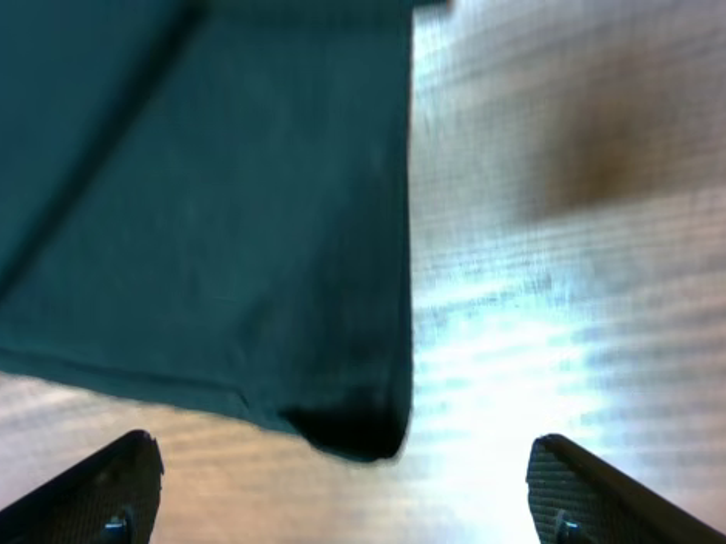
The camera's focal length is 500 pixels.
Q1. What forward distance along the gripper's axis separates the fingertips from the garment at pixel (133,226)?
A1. 8.2 cm.

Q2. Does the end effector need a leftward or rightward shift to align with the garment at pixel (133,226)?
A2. Left.

